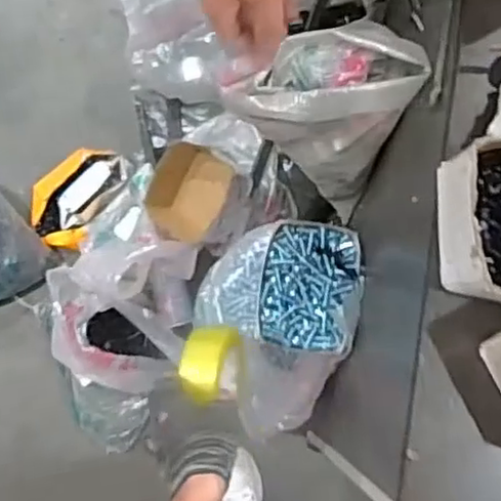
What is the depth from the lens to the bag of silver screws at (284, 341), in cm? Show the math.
Edge pixels: (279, 221), (279, 433)
Physical size across the view ≈ 31.2 cm
Apparent size = 433 - 221 = 212 px
Focal length ≈ 670 px
Distance = focal length * physical size / apparent size = 670 * 31.2 / 212 = 98.6 cm
